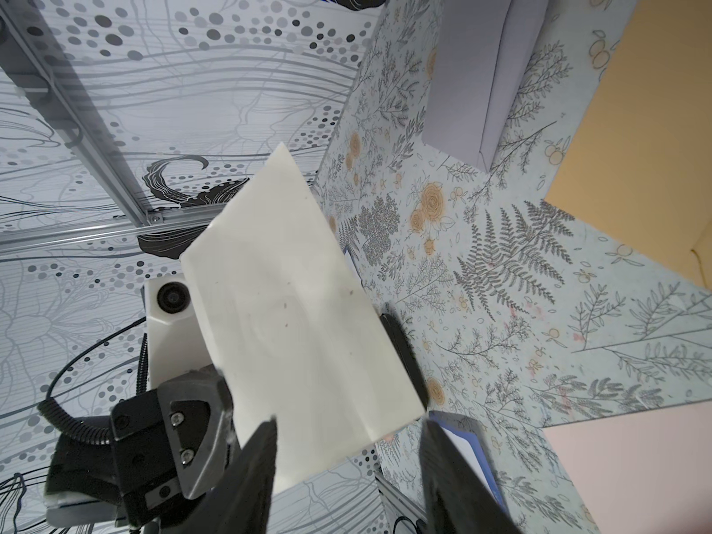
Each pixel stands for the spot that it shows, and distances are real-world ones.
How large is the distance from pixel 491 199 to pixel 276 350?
25.8 cm

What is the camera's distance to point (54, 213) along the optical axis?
23.90 inches

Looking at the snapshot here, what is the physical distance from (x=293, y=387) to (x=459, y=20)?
1.116 feet

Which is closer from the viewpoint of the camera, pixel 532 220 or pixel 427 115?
pixel 532 220

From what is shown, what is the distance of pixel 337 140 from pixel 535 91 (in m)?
0.41

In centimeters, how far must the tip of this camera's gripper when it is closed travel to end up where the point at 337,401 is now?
2.2

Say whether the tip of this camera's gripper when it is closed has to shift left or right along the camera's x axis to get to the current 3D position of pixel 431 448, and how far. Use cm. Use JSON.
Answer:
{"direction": "right", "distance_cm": 2.3}

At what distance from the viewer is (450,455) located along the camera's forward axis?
7.8 cm

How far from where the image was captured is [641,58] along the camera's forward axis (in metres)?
0.18

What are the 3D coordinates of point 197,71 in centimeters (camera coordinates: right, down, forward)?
(-23.1, -26.5, 42.9)

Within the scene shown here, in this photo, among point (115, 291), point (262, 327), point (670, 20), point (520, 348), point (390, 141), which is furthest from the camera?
point (115, 291)

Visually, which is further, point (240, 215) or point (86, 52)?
point (86, 52)

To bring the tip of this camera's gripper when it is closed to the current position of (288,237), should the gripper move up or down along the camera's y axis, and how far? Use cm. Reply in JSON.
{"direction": "up", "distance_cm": 6.3}

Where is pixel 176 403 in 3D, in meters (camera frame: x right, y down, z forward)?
(-0.111, 0.079, 0.182)

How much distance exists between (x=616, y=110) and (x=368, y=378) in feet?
0.76

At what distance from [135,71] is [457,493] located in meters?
0.55

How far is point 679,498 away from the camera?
0.21m

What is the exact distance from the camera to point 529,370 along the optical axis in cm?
30.1

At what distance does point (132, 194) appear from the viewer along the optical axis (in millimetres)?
633

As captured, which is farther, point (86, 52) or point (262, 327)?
point (86, 52)

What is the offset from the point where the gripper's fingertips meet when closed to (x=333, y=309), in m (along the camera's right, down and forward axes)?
(-0.007, -0.035, 0.027)

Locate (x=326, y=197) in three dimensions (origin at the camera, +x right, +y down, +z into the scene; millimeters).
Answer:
(-71, -155, 713)

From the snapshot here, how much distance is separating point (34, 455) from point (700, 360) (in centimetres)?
98.1

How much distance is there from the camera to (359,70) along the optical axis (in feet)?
1.58

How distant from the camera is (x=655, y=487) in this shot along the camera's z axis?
224mm

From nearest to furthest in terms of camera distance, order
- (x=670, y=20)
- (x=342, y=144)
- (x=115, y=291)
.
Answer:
(x=670, y=20) → (x=342, y=144) → (x=115, y=291)

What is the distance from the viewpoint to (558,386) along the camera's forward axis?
278 millimetres
